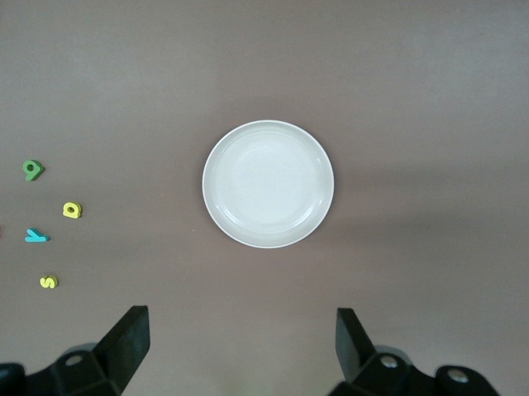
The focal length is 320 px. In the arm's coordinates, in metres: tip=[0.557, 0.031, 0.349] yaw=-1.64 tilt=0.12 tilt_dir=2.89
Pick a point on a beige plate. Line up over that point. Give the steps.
Beige plate: pixel (269, 184)
Where the gripper would land: (262, 186)
Gap right in the picture ≈ 0.011 m
Gap up in the picture ≈ 0.003 m
Picture right, in the arm's axes = (cos(yaw), sin(yaw)) = (cos(-1.64), sin(-1.64)) = (-0.069, -0.998)
Picture up, in the arm's axes = (-sin(yaw), cos(yaw)) = (0.998, -0.069)
Move = gap right × picture right + gap up × picture up = 0.011 × (-0.069, -0.998) + 0.003 × (0.998, -0.069) = (0.002, -0.011) m
New position = tip + move = (0.557, 0.031) + (0.002, -0.011) = (0.559, 0.020) m
Length of the move = √(0.002² + (-0.011)²) = 0.011 m
Lined up before the move (within 0.02 m)? 0.011 < 0.02, so yes
